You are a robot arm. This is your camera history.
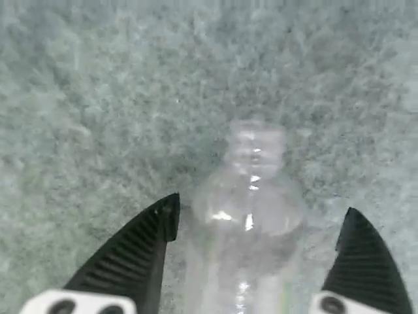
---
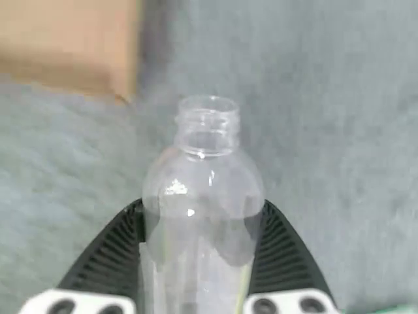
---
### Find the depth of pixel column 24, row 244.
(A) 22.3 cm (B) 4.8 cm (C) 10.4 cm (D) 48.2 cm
A

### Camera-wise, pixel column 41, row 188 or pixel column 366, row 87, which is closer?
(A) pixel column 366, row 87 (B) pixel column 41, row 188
B

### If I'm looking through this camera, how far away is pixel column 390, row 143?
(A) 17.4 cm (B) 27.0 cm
B

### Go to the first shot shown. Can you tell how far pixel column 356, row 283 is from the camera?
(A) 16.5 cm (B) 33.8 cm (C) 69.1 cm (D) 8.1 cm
D

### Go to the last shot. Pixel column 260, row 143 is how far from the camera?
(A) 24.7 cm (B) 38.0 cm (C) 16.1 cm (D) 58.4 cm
A

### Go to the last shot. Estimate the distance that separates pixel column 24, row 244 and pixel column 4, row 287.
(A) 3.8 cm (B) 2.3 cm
A

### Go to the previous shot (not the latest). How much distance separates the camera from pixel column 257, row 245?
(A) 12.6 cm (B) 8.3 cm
A

